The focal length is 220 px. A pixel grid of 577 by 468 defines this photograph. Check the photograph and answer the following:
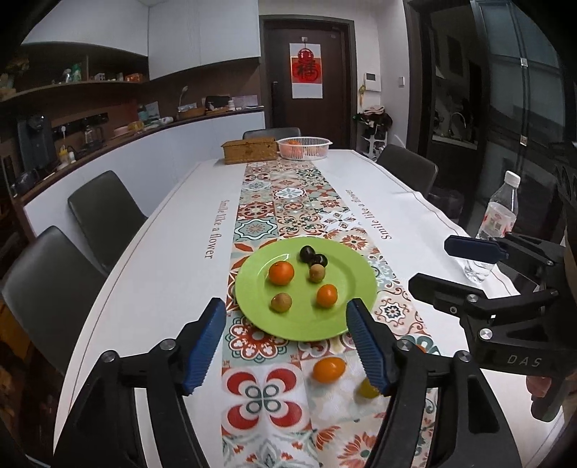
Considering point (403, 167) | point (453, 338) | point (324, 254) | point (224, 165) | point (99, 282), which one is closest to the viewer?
point (453, 338)

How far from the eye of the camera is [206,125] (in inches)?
64.81

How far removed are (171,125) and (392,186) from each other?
185.2 cm

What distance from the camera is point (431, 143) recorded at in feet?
5.040

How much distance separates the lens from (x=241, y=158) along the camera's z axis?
97.5 centimetres

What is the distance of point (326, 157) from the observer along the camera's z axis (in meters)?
1.006

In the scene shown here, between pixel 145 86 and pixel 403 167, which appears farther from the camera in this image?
pixel 145 86

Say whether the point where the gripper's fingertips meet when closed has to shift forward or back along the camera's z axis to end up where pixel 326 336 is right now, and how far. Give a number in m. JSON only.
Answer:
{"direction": "forward", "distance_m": 0.122}

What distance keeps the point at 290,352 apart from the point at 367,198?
0.500 metres

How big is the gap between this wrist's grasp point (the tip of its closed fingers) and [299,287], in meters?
0.215

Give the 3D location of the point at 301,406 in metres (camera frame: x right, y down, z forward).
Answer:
(0.018, 0.181, 0.198)

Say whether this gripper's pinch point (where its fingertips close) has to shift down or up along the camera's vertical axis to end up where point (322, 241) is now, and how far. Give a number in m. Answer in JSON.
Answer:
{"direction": "up", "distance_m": 0.040}

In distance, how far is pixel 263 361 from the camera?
0.248 m

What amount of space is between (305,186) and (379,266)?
0.406m

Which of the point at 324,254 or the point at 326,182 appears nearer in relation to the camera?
the point at 324,254

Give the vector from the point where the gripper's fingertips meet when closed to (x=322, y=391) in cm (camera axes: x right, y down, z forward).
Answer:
(4.3, 13.4, 8.1)

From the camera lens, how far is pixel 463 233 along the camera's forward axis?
0.438m

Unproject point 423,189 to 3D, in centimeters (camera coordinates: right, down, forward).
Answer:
(46.8, -18.9, 63.3)

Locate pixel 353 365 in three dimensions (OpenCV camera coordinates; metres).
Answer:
(0.084, 0.149, 0.234)

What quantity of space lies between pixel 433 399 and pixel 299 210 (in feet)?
1.629

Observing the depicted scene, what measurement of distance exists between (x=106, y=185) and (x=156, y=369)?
45.09 inches

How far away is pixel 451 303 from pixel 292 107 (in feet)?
8.031

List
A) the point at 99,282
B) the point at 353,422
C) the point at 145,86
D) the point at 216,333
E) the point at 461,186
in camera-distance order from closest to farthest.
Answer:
the point at 216,333 → the point at 353,422 → the point at 99,282 → the point at 145,86 → the point at 461,186

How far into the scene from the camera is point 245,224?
0.518 metres

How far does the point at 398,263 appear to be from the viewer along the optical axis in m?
0.381

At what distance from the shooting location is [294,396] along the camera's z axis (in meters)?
0.208

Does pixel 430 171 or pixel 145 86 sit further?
pixel 145 86
